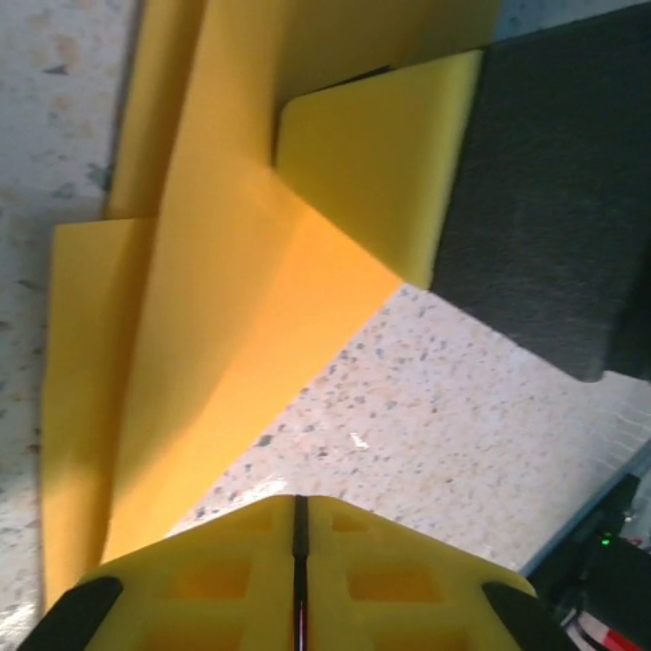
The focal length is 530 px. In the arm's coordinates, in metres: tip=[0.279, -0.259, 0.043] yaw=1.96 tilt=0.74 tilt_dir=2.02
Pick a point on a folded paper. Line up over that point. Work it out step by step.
Folded paper: pixel (226, 300)
Going straight down, the gripper lands at: (199, 434)
Gap right in the image ~ 0.008 m
Gap up in the image ~ 0.029 m
Image right, in the arm's axes = (cos(yaw), sin(yaw)) = (cos(1.96), sin(1.96)) = (-0.379, 0.925)
Image up, in the arm's axes = (-sin(yaw), cos(yaw)) = (-0.925, -0.379)
Move = gap right * image right + gap up * image up = 0.008 * (-0.379, 0.925) + 0.029 * (-0.925, -0.379) = (-0.030, -0.004) m
Target = tip + move = (0.279, -0.259) + (-0.030, -0.004) = (0.249, -0.263) m
Distance to move = sqrt((-0.030)**2 + (-0.004)**2) = 0.030 m
Lined up before the move (within 0.02 m)? 0.030 >= 0.02, so no
